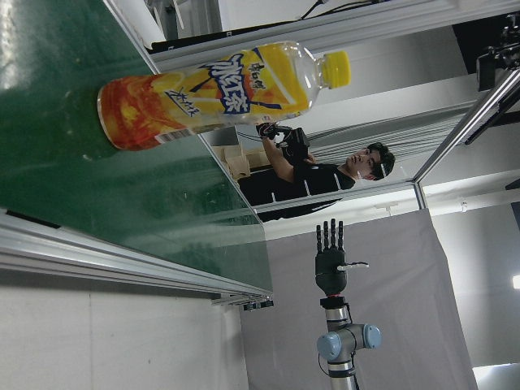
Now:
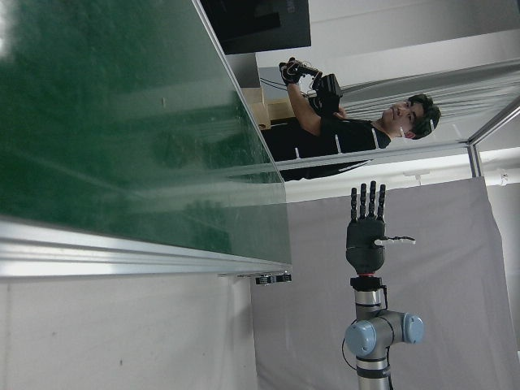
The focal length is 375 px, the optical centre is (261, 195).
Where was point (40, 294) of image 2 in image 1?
[104, 308]
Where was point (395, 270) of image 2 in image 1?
[362, 292]
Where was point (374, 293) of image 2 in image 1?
[340, 310]
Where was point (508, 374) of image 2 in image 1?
[463, 376]
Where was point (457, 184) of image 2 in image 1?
[407, 216]
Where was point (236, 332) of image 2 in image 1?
[228, 354]
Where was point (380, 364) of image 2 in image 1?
[346, 365]
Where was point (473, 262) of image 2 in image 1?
[426, 281]
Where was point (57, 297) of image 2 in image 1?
[112, 311]
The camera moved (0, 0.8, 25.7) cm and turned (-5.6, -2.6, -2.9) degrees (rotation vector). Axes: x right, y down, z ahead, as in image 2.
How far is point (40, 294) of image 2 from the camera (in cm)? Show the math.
In image 1: (104, 308)
Lens distortion: small
Corrected for the turn = (104, 308) rotated by (5.6, 2.6, 2.9) degrees = (123, 260)
Parallax in x = 123 - 40 = 83 px
Pixels from centre = 123 - 261 = -138 px
Depth = (focal length * move right - pixels from centre * move ahead) / parallax = (375 * 0 - (-138) * 25.7) / 83 = (0 - (-3546.6)) / 83 = 3546.6 / 83 = 42.7 cm
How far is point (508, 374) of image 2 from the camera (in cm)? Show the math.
In image 1: (463, 376)
Lens distortion: small
Corrected for the turn = (463, 376) rotated by (5.6, 2.6, 2.9) degrees = (468, 347)
Parallax in x = 468 - 508 = -40 px
Pixels from centre = 468 - 261 = 207 px
Depth = (focal length * move right - pixels from centre * move ahead) / parallax = (375 * 0 - 207 * 25.7) / (-40) = (0 - 5319.9) / (-40) = -5319.9 / (-40) = 133.0 cm
